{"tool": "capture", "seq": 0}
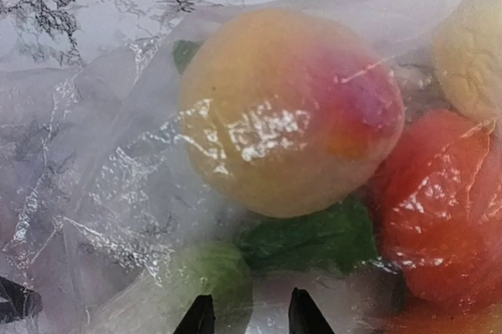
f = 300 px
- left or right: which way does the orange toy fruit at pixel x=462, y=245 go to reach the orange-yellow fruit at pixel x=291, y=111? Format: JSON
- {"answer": "left"}
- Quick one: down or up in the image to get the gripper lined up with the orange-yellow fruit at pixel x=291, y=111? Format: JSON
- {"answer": "up"}
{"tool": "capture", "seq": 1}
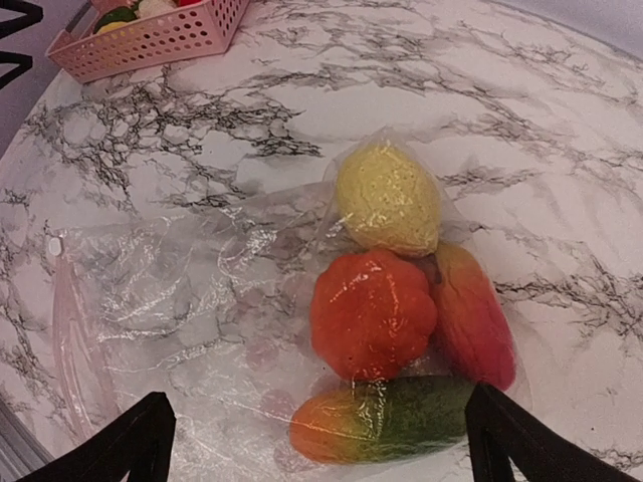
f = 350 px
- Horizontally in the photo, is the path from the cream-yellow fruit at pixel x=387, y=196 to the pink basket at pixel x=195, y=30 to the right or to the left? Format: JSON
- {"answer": "left"}
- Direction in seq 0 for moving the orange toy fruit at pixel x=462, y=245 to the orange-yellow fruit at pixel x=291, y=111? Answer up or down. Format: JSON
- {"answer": "up"}
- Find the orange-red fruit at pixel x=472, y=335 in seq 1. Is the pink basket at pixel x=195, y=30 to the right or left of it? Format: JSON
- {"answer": "left"}
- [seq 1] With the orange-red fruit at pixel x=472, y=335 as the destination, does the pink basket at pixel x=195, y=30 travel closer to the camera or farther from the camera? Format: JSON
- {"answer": "closer"}
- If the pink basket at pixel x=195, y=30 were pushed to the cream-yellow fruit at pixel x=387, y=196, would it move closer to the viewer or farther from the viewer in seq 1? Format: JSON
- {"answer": "closer"}
